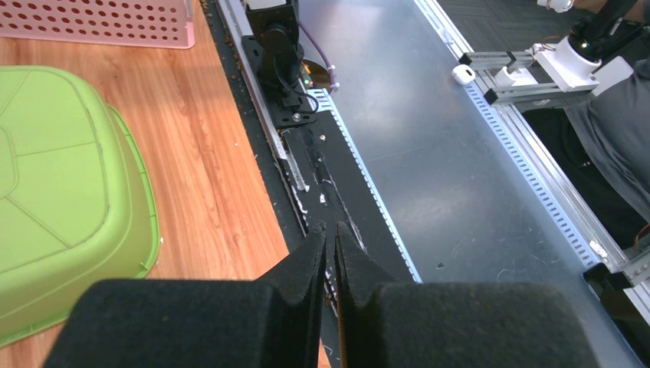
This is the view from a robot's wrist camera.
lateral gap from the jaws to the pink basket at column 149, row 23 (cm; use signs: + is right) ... -24
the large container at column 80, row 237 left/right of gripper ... left
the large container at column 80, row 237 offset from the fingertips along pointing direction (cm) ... 4
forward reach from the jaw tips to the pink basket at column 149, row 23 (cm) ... 36
